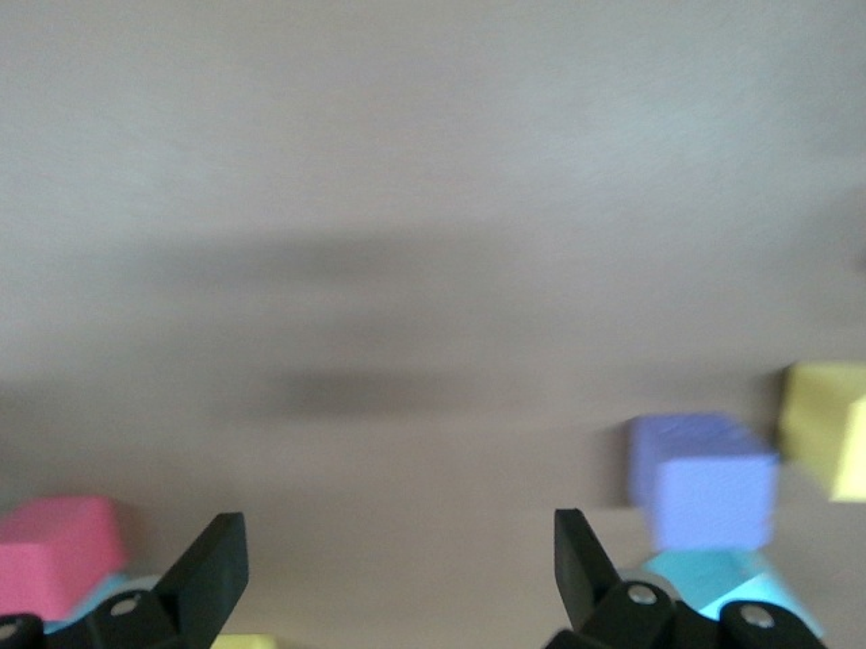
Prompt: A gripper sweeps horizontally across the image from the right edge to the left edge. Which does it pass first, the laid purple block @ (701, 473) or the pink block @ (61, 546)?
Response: the laid purple block

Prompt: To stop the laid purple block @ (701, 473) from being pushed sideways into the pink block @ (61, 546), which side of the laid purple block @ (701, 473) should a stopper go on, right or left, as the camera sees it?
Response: left

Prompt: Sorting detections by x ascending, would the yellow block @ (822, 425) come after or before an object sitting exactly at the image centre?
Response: after

